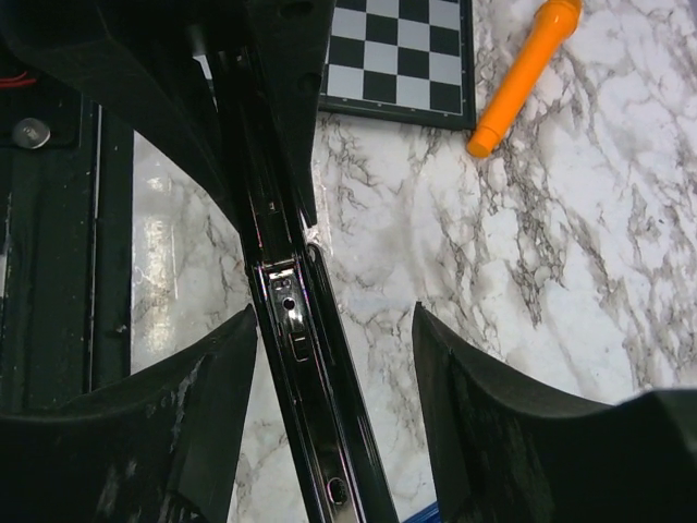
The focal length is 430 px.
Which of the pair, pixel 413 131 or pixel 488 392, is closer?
pixel 488 392

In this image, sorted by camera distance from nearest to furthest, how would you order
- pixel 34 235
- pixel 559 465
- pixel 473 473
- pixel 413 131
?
pixel 559 465
pixel 473 473
pixel 34 235
pixel 413 131

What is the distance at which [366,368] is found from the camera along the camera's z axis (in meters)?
0.387

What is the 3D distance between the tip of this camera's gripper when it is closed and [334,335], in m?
0.015

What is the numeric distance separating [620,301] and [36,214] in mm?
571

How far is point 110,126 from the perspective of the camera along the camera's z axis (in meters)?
0.398

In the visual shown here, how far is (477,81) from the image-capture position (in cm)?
48.5

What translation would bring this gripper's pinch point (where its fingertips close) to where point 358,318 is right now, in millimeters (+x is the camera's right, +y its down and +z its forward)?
(13, 31, 247)

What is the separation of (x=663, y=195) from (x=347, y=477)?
52.2cm

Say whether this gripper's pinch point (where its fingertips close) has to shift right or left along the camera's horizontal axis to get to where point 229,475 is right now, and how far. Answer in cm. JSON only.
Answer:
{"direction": "left", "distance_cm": 2.7}

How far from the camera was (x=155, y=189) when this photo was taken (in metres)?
0.392

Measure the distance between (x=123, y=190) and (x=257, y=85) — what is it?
269mm

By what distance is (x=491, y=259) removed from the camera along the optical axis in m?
0.435

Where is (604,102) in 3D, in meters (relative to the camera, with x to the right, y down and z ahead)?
(0.306, -0.194, 0.511)

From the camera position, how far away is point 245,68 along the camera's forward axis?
178mm

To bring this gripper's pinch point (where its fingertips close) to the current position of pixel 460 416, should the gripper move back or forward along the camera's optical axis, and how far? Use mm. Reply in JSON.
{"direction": "back", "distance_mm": 64}

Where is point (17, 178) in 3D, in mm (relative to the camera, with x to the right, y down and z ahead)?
(-292, -75, 370)

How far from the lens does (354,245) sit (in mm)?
413

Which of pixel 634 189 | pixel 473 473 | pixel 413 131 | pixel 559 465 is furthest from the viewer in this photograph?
pixel 634 189

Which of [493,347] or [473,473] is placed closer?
[473,473]

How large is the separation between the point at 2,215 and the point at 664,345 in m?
0.647

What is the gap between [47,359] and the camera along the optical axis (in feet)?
1.124

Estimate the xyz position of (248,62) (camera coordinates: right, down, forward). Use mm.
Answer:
(-43, -84, 178)

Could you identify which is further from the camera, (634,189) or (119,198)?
(634,189)

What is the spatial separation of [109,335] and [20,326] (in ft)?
0.222

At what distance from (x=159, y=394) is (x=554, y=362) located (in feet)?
1.386

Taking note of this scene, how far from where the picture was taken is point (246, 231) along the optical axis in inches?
6.49
